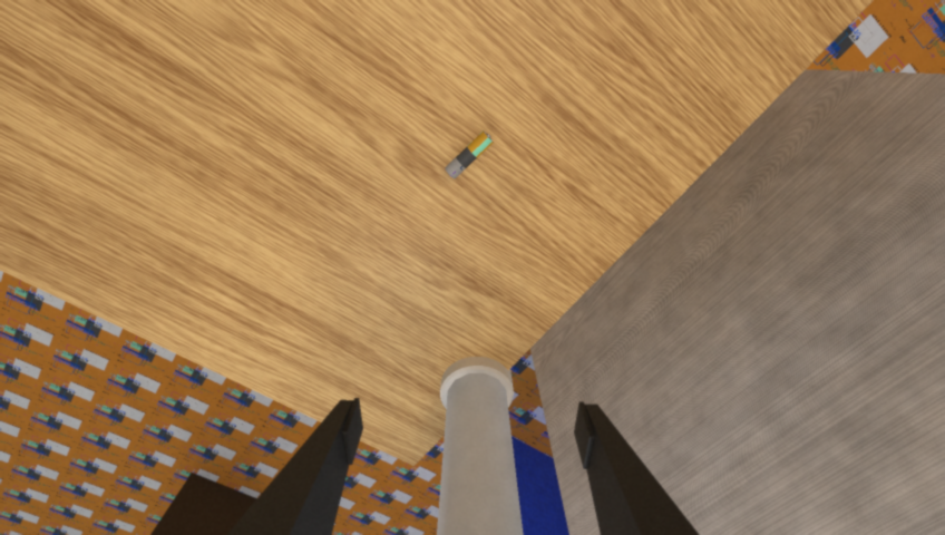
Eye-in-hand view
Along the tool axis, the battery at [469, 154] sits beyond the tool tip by 0.291m.
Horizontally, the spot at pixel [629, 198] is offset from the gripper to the right.
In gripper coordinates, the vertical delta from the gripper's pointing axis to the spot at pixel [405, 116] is 0.056m up.
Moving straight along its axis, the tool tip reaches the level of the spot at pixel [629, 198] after 0.308m.
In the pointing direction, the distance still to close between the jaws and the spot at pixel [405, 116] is 0.304m.
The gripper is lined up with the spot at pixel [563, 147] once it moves 0.085m to the right and 0.028m up.
